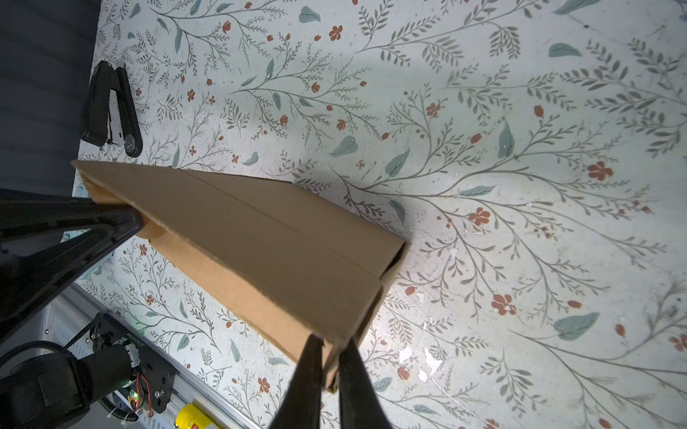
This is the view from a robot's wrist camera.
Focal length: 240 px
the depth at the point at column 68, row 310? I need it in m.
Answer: 0.490
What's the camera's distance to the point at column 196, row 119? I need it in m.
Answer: 0.361
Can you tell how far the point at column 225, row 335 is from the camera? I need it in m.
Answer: 0.335
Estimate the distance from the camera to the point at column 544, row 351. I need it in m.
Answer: 0.205
